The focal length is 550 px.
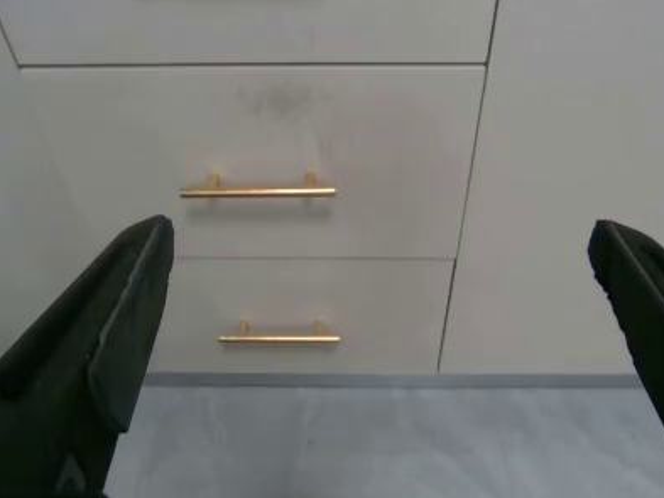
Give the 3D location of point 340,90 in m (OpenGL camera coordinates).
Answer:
(0.008, 0.146, -0.507)

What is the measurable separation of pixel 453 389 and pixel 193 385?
0.396 m

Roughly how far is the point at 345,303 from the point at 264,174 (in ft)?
0.734

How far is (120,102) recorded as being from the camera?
0.519 meters

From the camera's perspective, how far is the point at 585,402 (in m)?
0.815

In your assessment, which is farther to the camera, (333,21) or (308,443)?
(308,443)

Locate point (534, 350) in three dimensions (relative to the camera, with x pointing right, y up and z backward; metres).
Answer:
(0.295, -0.147, -0.794)

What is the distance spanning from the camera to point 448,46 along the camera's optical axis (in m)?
0.475

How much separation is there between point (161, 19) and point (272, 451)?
1.877 ft

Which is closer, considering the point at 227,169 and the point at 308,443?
the point at 227,169

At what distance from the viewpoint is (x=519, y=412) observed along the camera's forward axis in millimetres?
807

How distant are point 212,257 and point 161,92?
21.8 cm

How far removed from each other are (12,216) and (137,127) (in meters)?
0.203

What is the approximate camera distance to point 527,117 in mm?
523

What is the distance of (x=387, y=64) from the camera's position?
48.9 centimetres

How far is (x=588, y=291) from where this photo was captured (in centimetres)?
69.6

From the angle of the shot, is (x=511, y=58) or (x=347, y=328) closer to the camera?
(x=511, y=58)

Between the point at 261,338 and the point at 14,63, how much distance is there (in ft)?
1.367

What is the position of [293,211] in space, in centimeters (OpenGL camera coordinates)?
(-4.2, 4.1, -60.9)

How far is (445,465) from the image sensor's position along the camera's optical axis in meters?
0.760

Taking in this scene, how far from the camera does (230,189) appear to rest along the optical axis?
0.572m
